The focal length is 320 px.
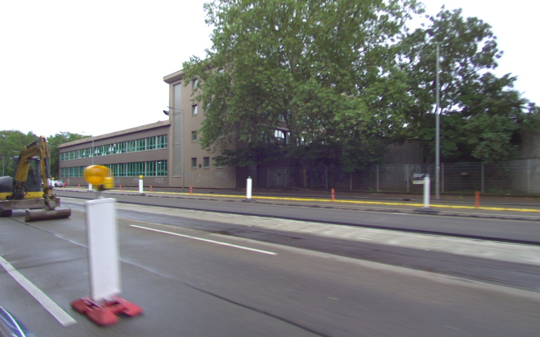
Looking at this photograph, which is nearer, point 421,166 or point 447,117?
point 447,117

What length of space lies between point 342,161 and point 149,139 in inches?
1379

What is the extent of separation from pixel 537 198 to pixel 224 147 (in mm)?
26738

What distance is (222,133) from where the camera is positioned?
3430 centimetres

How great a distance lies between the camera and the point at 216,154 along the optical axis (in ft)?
134

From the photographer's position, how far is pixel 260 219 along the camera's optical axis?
11.3 meters

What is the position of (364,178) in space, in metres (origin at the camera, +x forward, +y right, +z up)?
(28.78, 8.61, -0.87)

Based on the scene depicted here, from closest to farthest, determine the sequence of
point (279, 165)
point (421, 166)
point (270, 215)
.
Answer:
point (270, 215)
point (421, 166)
point (279, 165)

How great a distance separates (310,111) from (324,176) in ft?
45.4

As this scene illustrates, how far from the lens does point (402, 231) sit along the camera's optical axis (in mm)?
8171

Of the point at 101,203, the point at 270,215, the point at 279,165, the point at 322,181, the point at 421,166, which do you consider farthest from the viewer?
the point at 279,165

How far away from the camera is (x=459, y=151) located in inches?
959

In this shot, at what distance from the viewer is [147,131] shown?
53.3 meters

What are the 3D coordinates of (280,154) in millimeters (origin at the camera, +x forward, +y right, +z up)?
(38139, 1276, 1644)

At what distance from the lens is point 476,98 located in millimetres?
22840

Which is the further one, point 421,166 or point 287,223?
point 421,166

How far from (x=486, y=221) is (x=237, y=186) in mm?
31179

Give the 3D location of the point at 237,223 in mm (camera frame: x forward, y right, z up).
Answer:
(10424, -1079, -1771)

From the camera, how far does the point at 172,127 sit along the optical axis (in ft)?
158

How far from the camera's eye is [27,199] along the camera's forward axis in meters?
13.9

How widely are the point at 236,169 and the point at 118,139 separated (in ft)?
111

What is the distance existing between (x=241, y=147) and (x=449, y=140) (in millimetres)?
22995

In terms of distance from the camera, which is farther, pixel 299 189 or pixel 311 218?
pixel 299 189
